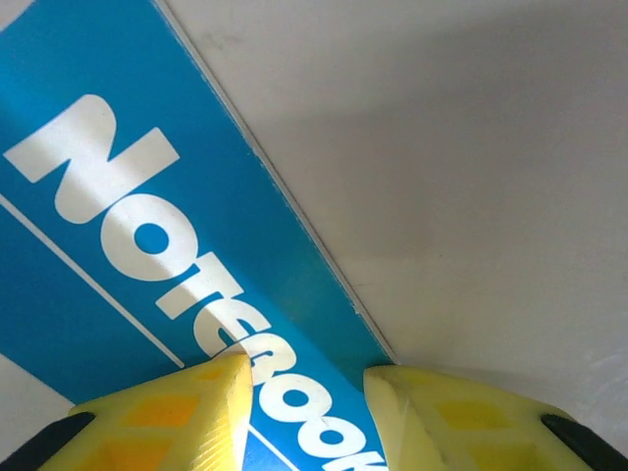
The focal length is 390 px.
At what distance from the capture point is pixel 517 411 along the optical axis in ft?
0.212

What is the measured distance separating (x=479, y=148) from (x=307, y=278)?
38 millimetres

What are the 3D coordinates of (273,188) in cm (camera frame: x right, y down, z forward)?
(-0.7, -0.8, 6.8)

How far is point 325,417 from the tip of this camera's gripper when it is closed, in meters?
0.015

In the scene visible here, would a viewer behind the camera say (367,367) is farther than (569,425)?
Yes

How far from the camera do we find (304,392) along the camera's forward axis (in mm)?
95

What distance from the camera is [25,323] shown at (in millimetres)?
93

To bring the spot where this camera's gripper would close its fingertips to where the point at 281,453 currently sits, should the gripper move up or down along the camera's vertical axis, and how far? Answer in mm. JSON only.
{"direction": "down", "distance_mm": 30}

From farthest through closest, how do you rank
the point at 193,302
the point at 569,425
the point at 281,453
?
the point at 281,453, the point at 193,302, the point at 569,425

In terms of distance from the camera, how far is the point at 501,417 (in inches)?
2.56

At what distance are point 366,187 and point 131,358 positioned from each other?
0.074 m

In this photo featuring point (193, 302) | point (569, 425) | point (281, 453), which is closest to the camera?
point (569, 425)

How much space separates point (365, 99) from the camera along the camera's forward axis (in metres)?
0.058

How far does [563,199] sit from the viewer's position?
0.201 feet

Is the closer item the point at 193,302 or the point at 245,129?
the point at 245,129

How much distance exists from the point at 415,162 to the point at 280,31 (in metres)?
0.028

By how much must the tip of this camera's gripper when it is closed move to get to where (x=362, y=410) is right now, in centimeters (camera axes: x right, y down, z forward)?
(1.1, 1.0, 0.1)

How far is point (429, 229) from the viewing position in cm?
6.8

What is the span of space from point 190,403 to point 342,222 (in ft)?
0.141

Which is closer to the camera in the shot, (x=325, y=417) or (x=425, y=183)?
(x=425, y=183)

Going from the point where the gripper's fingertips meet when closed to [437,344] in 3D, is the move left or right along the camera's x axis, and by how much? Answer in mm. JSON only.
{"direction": "right", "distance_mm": 25}

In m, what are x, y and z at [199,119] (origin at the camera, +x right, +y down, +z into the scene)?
(-0.018, -0.019, 0.063)

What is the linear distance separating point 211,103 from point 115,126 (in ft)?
0.059

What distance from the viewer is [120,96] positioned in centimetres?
6.2

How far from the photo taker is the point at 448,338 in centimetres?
8.0

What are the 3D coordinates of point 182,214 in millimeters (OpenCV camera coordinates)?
(-24, -4, 72)

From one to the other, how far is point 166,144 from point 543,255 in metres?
0.068
